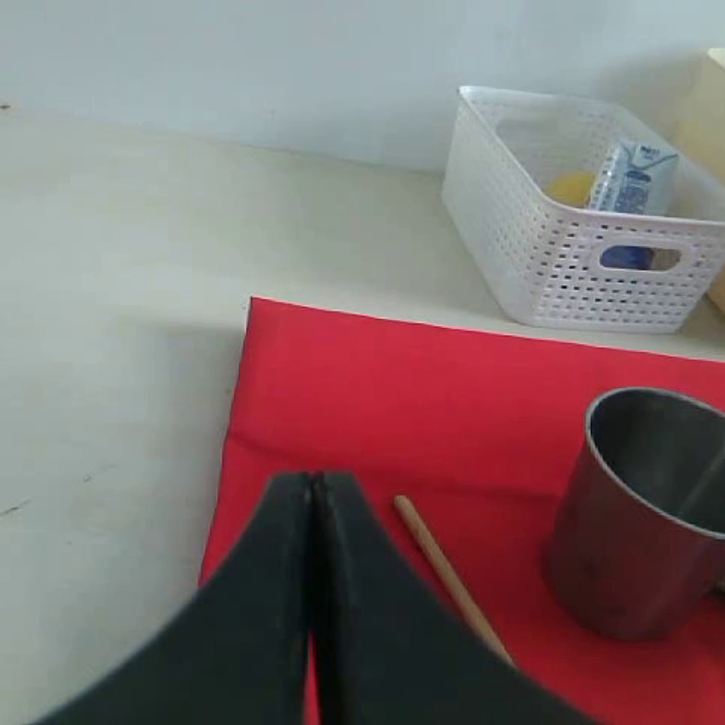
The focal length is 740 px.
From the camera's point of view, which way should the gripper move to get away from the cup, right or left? left
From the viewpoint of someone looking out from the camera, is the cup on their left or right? right
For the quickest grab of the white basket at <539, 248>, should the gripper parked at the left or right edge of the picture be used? right
